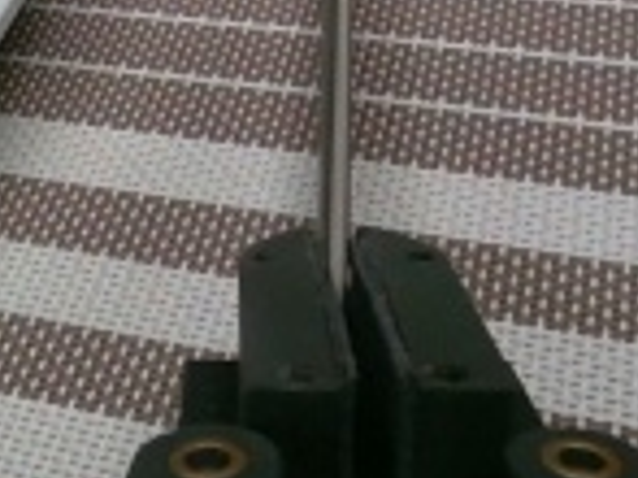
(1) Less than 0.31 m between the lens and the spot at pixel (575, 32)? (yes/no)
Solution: yes
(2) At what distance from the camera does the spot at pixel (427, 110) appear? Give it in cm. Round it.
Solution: 14 cm
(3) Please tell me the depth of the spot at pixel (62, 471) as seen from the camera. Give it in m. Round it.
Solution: 0.11 m
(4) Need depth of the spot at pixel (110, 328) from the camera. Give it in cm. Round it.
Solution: 12 cm
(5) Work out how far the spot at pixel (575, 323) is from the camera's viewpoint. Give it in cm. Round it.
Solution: 12 cm
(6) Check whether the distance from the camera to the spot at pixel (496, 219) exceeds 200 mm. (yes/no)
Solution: no
